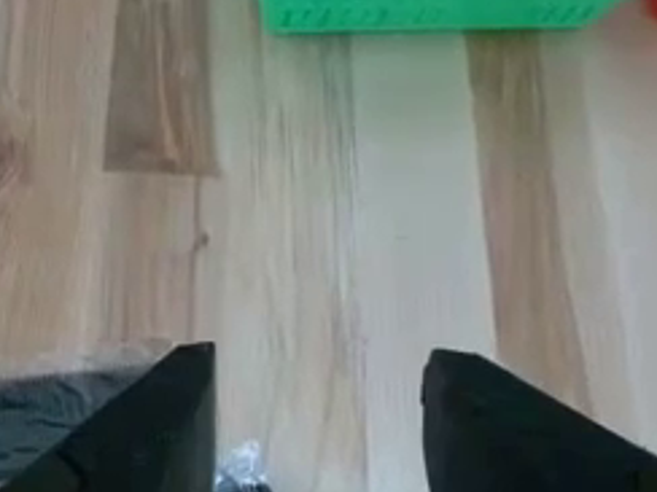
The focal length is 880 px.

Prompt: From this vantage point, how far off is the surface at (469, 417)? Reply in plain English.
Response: The depth of the surface at (469, 417) is 91 millimeters.

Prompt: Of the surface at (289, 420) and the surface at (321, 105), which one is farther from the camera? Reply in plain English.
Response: Of the surface at (321, 105) and the surface at (289, 420), the camera is farther from the surface at (321, 105).

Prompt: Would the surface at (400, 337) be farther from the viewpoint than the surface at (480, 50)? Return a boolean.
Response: false

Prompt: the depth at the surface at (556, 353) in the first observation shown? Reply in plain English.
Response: Relative to the camera, the surface at (556, 353) in the first observation shown sits at a depth of 294 millimeters.

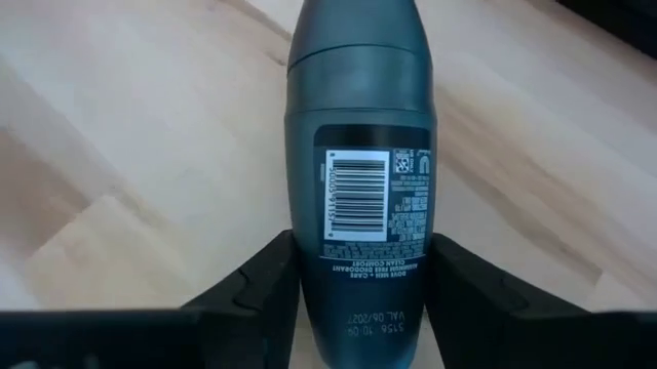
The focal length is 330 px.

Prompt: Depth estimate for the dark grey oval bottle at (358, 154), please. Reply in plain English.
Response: The scene depth at the dark grey oval bottle at (358, 154) is 83 millimeters.

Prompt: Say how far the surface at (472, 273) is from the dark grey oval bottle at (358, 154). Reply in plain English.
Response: The straight-line distance between the surface at (472, 273) and the dark grey oval bottle at (358, 154) is 38 millimeters.

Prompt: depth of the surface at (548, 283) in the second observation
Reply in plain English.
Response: The surface at (548, 283) in the second observation has a depth from the camera of 114 millimeters.

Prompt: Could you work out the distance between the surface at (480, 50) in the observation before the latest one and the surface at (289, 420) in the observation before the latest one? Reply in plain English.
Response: Straight-line distance, the surface at (480, 50) in the observation before the latest one to the surface at (289, 420) in the observation before the latest one: 160 millimeters.

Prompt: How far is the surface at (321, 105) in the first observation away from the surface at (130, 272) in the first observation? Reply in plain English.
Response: distance from the surface at (321, 105) in the first observation to the surface at (130, 272) in the first observation is roughly 93 millimeters

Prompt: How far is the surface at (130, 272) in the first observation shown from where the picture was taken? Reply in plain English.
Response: The surface at (130, 272) in the first observation shown lies at roughly 278 millimeters from the camera.

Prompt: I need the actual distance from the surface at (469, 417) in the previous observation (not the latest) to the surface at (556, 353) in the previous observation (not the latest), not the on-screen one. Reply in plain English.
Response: Measured point to point, the surface at (469, 417) in the previous observation (not the latest) and the surface at (556, 353) in the previous observation (not the latest) are 212 millimeters apart.

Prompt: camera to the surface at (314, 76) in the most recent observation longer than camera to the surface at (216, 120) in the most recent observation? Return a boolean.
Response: false

